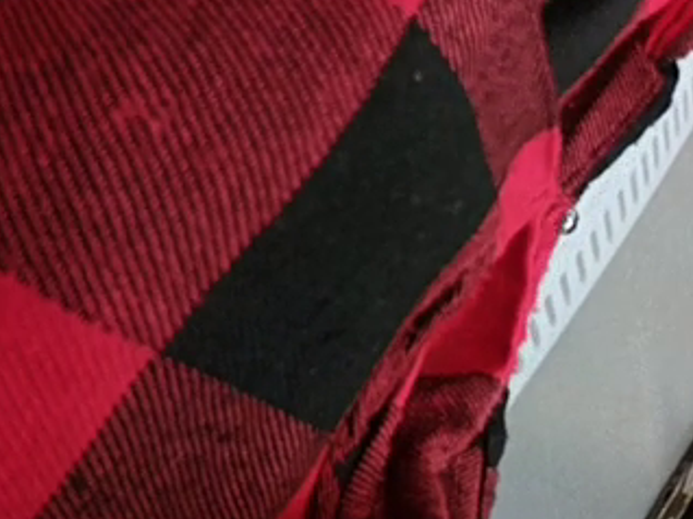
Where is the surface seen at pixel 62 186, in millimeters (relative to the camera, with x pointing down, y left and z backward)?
(-6, 26, -64)

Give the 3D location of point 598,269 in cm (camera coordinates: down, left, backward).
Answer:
(0.5, -10.0, -28.3)

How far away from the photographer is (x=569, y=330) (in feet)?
0.935

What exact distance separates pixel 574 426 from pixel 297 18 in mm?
291

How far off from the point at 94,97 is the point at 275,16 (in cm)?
2.1

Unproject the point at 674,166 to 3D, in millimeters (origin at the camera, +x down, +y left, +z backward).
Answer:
(-40, -149, -313)

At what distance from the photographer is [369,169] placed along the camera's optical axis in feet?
0.270

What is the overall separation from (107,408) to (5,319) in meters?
0.014

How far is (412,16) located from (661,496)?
1.722 feet

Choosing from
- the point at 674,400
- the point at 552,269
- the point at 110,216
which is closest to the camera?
the point at 110,216

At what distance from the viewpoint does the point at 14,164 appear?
0.063 metres

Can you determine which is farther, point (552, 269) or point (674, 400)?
point (674, 400)

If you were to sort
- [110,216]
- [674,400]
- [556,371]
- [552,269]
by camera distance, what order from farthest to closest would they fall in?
[674,400] > [556,371] > [552,269] > [110,216]

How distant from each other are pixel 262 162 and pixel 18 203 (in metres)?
0.024

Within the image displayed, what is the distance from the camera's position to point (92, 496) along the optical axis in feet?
0.235

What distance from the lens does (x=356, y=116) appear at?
79 mm

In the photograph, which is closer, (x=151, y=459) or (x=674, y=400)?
(x=151, y=459)

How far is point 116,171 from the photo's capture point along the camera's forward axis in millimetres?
66

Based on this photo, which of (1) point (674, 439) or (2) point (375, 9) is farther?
(1) point (674, 439)

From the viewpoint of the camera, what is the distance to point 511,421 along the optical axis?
0.273 meters

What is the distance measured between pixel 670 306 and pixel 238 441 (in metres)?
0.343

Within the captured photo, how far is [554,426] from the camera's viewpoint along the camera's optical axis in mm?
306

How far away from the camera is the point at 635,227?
0.299m
